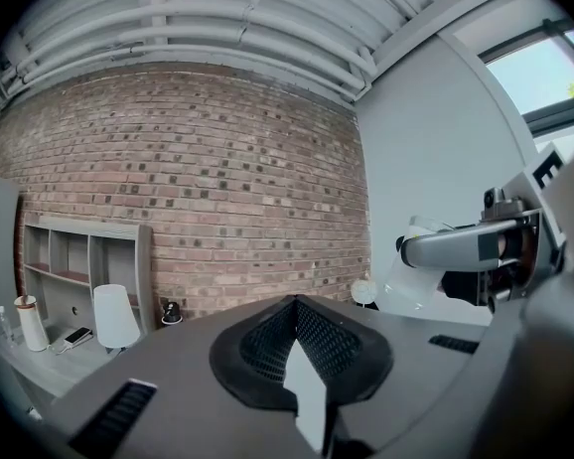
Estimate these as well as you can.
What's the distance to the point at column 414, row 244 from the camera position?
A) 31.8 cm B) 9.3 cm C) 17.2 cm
B) 9.3 cm
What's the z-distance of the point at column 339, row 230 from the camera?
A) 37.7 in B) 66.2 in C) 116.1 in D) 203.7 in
A) 37.7 in
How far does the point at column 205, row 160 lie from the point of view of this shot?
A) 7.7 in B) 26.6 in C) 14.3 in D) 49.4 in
B) 26.6 in
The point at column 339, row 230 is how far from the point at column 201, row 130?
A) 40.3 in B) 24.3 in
A) 40.3 in
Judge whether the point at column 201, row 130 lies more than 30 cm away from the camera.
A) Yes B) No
A) Yes
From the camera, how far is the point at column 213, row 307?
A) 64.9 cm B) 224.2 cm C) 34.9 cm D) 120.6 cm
A) 64.9 cm
